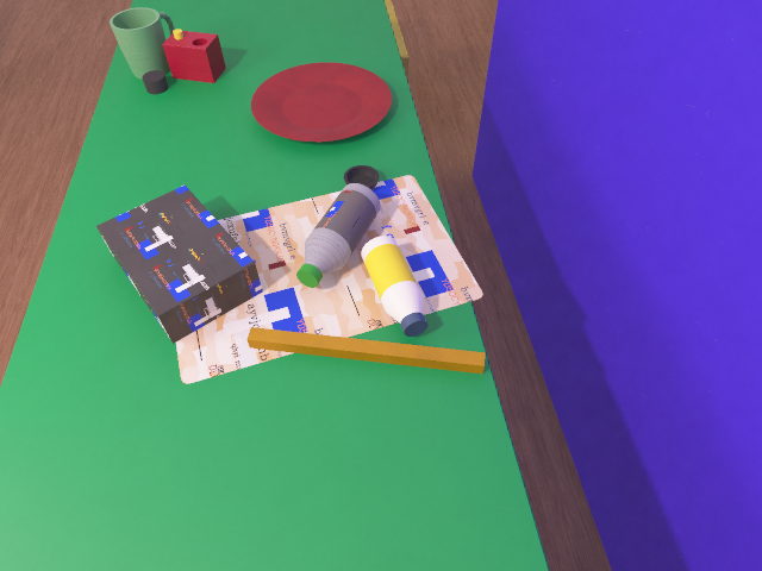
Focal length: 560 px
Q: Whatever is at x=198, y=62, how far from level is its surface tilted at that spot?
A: ~90 deg
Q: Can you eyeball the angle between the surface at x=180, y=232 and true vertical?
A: ~90 deg
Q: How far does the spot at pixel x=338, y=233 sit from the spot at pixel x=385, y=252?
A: ~2.6 in
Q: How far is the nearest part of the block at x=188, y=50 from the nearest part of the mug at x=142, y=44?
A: ~0.4 in
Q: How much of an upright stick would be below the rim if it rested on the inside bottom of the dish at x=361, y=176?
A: ~0.5 in
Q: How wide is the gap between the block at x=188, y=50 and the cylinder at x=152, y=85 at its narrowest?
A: ~0.8 in
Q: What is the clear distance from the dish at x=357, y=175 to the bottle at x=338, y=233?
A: ~1.4 in
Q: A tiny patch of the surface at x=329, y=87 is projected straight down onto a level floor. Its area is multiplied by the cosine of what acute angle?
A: ~2 deg
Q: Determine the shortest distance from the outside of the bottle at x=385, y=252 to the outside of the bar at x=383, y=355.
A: ~0.5 in
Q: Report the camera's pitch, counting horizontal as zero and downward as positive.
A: ~51 deg
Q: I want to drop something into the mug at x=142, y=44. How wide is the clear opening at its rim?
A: ~3.0 in
